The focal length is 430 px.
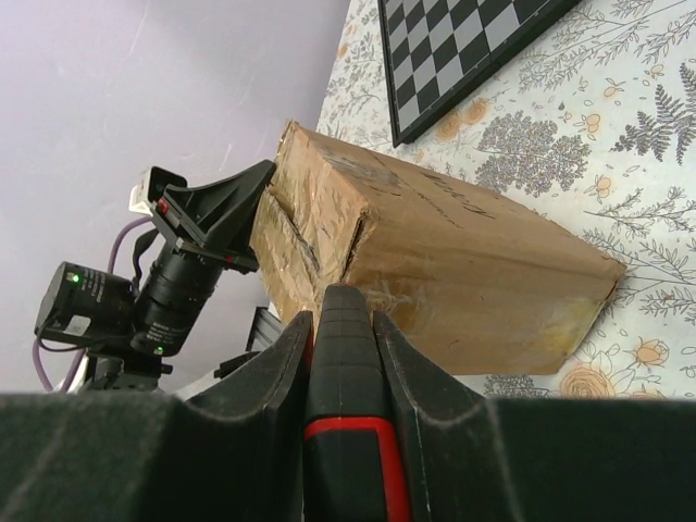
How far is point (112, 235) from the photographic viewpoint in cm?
71.1

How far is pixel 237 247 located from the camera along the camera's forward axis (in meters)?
0.36

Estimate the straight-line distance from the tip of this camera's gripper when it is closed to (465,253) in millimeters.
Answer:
102

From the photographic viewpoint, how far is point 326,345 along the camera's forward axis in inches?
4.35

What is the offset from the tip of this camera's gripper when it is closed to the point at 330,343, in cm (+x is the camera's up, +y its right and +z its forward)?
(-0.1, -0.3, -3.7)

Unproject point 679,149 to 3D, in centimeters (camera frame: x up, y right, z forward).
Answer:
(8.2, 23.2, 29.7)

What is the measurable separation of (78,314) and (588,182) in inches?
16.81

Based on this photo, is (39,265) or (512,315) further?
(39,265)

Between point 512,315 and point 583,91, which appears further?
point 583,91

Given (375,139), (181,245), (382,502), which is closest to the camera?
(382,502)

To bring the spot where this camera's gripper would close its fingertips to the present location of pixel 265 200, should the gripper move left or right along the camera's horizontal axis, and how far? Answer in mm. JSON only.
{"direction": "left", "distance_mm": 63}

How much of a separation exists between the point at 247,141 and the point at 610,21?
60.4 cm

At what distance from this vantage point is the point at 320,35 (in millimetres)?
836

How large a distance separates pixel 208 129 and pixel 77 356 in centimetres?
45.8

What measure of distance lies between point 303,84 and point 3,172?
1.705 ft

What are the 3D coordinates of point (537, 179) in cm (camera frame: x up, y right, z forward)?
(7.8, 17.3, 38.8)

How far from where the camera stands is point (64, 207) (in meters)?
0.67

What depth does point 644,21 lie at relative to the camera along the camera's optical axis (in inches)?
13.19

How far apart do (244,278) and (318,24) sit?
0.52 m

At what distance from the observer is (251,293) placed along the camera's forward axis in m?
0.86

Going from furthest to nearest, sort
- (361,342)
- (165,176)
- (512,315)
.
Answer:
1. (165,176)
2. (512,315)
3. (361,342)

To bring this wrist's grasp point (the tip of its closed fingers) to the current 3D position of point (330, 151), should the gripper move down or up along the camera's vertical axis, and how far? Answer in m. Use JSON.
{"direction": "up", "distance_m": 0.092}

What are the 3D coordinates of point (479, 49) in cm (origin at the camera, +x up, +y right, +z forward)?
(23.3, 14.0, 45.6)

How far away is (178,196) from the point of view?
381 mm

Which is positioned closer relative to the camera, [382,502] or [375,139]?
[382,502]

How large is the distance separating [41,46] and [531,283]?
750mm

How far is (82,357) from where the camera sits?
448 millimetres
